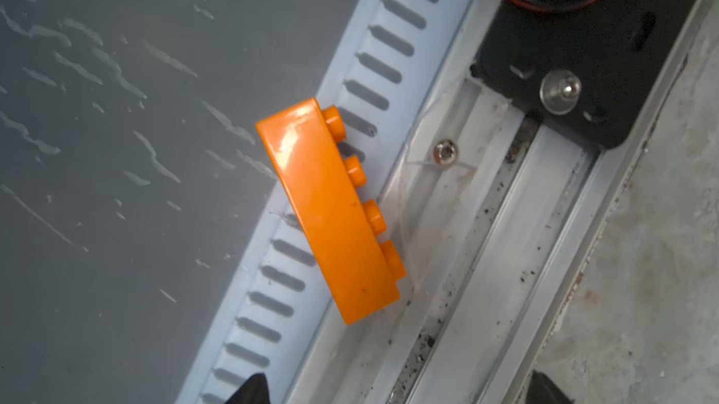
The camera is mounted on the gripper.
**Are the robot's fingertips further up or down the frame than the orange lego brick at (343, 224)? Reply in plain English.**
The robot's fingertips are further down in the frame.

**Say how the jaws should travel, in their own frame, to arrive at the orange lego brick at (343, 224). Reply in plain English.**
You'd move 16 millimetres to the left, 32 millimetres up and 28 millimetres forward.

